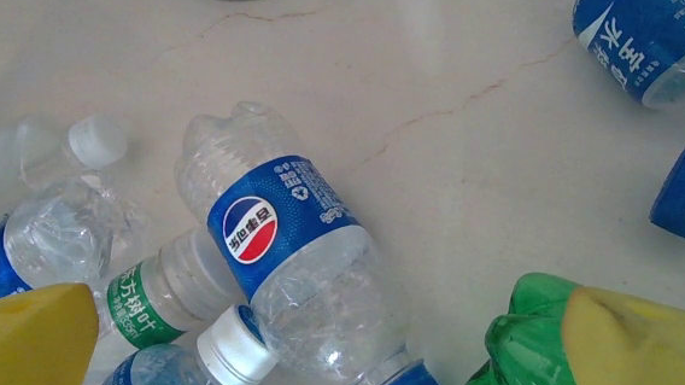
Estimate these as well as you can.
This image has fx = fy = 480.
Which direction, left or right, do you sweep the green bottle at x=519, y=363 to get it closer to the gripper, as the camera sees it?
Left.
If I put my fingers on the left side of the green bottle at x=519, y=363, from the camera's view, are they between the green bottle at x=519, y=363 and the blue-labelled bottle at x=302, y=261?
Yes.
